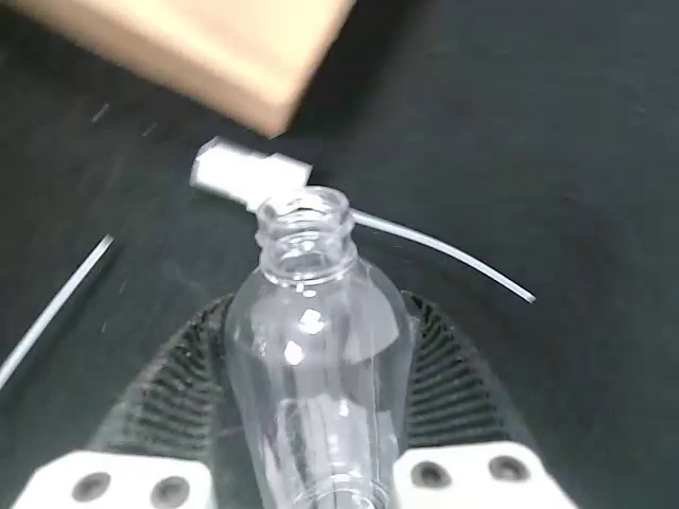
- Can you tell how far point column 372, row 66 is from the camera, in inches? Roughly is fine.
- I'd estimate 8 inches.
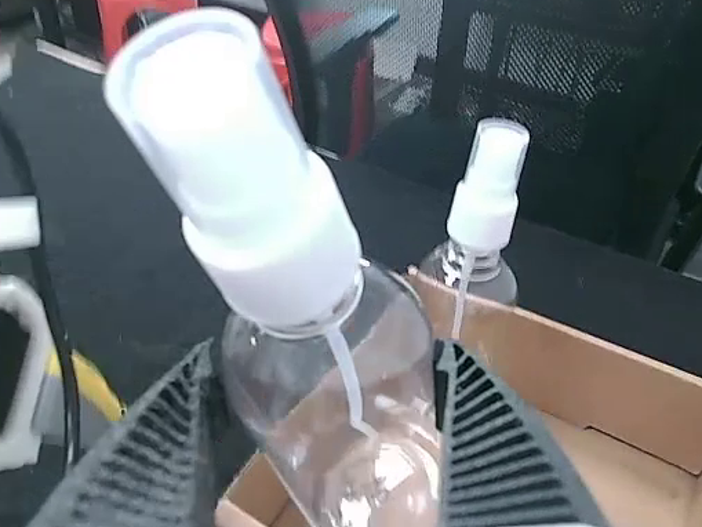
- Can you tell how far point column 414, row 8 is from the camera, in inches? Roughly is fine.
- I'd estimate 21 inches.
